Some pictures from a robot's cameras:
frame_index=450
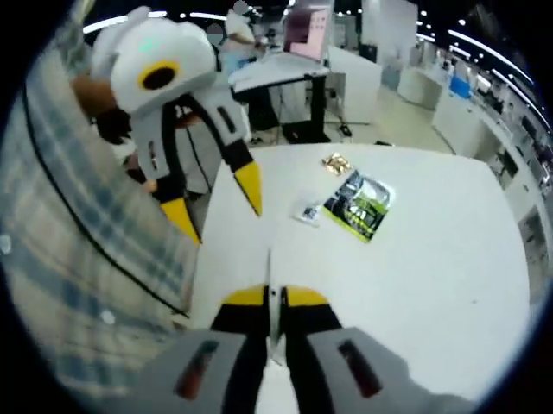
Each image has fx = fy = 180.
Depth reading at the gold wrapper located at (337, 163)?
410 mm.
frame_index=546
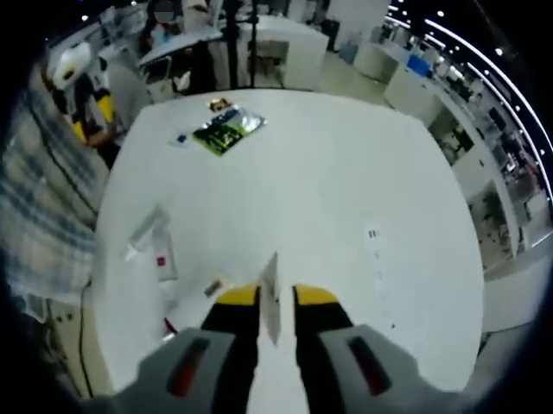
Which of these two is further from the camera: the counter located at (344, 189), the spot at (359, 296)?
The counter located at (344, 189).
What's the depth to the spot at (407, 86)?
1512 mm.
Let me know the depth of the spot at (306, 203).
326 mm.
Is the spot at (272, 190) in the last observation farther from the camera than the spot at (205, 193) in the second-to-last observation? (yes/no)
No.
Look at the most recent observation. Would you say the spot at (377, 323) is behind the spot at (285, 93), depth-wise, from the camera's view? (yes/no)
No.
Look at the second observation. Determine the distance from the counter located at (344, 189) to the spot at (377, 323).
274 mm.
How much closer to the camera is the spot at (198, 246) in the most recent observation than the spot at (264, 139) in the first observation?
1349 mm.
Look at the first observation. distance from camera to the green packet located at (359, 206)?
334 mm.
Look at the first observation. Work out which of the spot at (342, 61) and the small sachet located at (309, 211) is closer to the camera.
The small sachet located at (309, 211).
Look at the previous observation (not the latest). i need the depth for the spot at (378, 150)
429 mm.
